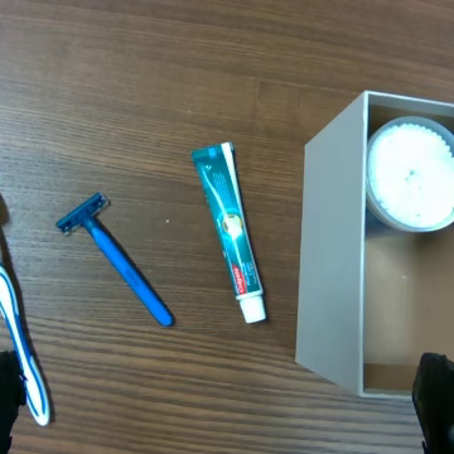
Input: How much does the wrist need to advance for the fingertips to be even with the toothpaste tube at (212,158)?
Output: 0.251 m
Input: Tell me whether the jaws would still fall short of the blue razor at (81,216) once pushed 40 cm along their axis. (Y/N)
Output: N
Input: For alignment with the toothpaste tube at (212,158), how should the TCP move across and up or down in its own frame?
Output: left by 0.006 m, then down by 0.023 m
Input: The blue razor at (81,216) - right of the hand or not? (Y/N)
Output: N
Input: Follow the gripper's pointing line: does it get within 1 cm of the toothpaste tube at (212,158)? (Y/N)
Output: N
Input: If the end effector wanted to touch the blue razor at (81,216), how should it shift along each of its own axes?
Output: left by 0.103 m, then down by 0.054 m, then forward by 0.207 m
